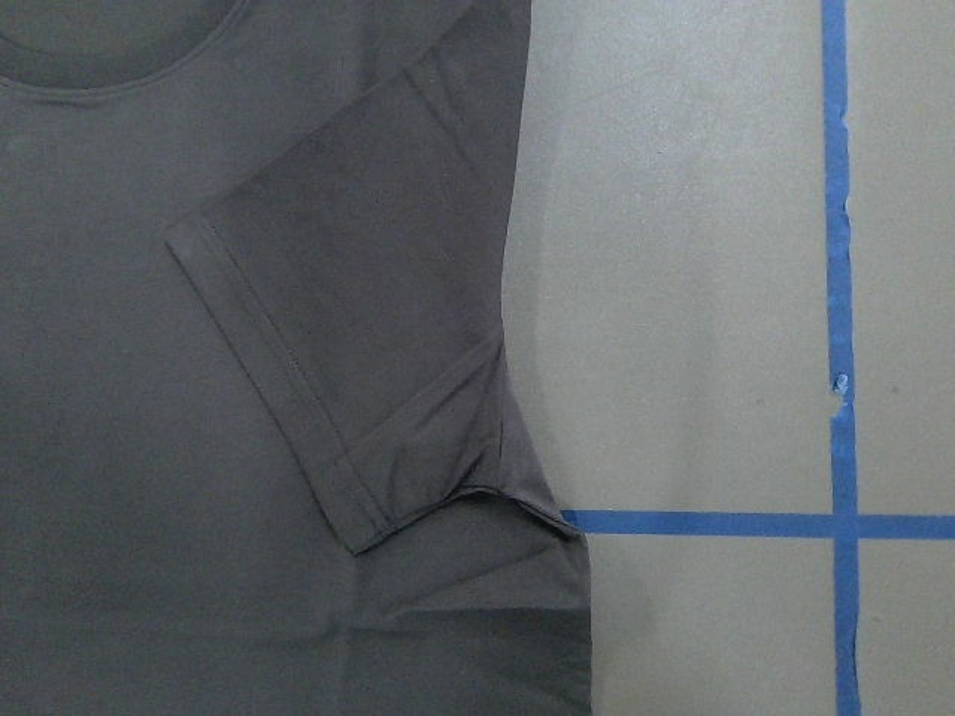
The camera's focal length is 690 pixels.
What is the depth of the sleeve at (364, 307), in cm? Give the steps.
Physical size: about 19.9 cm
Edge pixels: (346, 107), (386, 538)
Size in pixels = sqrt((386 - 346)^2 + (538 - 107)^2) = 433 px
Distance from the camera = focal length * physical size / size in pixels = 690 * 19.9 / 433 = 31.7 cm
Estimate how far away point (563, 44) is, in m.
0.315
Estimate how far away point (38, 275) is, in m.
0.335
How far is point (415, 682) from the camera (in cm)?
30.3
